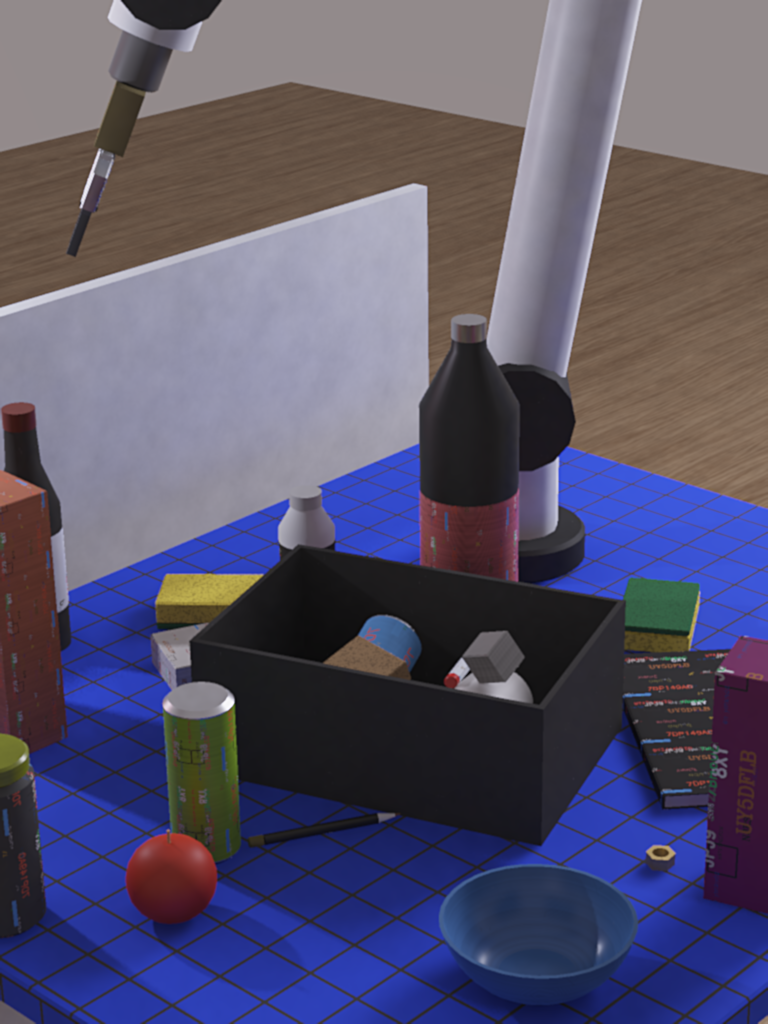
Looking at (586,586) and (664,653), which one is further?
(586,586)

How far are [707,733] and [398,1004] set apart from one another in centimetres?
43.1

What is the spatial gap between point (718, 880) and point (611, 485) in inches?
30.93

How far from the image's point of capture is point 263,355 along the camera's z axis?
231.9 centimetres

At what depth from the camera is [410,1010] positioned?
1.468 m

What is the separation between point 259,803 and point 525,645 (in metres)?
0.271

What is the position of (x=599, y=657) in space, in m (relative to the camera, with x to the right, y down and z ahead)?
(0.173, 0.117, 1.724)

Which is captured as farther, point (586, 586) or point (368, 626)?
point (586, 586)

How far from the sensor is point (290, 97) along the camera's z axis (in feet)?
24.971

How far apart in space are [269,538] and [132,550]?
0.161 metres

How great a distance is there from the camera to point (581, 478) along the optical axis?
2.318m

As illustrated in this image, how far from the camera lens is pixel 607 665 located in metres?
1.750

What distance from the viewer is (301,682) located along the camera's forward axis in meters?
1.687

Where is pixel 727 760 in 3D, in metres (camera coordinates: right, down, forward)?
(0.245, 0.177, 1.531)

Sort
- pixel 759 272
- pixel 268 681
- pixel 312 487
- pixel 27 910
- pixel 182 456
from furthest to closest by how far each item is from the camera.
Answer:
pixel 759 272
pixel 182 456
pixel 312 487
pixel 268 681
pixel 27 910

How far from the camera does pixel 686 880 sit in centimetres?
160.7

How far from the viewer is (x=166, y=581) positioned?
2.031 metres
